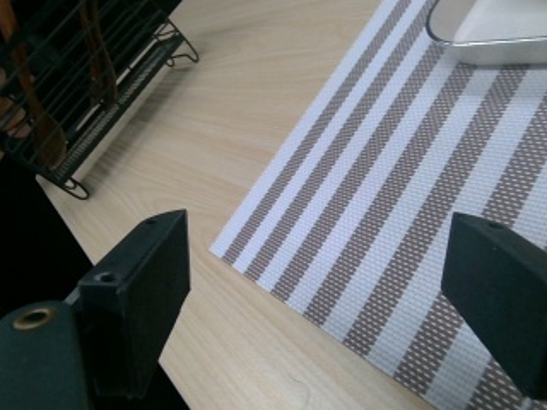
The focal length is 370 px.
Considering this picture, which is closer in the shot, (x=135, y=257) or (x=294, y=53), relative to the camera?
(x=135, y=257)

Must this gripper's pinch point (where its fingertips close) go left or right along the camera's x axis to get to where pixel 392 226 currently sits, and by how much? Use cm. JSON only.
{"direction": "right", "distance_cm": 3.9}

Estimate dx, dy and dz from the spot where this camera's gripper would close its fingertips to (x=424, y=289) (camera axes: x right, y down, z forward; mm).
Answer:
(44, 22, 20)

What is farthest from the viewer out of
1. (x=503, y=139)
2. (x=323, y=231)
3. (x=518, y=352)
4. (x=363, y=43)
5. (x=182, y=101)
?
(x=182, y=101)

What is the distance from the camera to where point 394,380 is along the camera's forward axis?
0.401 feet

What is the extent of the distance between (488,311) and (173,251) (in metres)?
0.073

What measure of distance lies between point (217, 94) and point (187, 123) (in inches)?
1.53

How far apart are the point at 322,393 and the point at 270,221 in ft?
0.302

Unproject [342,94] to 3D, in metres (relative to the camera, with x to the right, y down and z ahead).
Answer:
(0.042, -0.067, 0.225)

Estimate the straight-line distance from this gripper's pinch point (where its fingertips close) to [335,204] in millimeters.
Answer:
71

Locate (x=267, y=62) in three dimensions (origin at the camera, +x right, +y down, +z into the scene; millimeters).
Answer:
(-5, -121, 314)

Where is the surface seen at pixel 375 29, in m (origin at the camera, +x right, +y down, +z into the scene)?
(0.067, -0.116, 0.244)

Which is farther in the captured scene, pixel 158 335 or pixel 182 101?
pixel 182 101

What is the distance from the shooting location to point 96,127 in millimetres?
406

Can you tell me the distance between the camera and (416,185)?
0.159m

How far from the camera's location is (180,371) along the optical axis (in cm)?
18.0

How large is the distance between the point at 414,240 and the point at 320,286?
0.044 meters

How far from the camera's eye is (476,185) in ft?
0.468

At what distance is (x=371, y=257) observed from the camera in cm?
15.2

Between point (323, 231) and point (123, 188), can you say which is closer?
point (323, 231)

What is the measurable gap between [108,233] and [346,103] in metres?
0.220

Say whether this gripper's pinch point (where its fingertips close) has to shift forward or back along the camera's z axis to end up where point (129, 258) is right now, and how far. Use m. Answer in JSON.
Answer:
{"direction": "back", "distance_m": 0.039}

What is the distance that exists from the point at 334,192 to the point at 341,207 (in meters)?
0.011

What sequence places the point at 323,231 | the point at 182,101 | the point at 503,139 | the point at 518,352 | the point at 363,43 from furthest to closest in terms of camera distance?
1. the point at 182,101
2. the point at 363,43
3. the point at 323,231
4. the point at 503,139
5. the point at 518,352

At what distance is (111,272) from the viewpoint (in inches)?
2.68

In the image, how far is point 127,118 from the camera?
18.08 inches

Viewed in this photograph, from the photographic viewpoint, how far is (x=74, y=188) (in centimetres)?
42.8
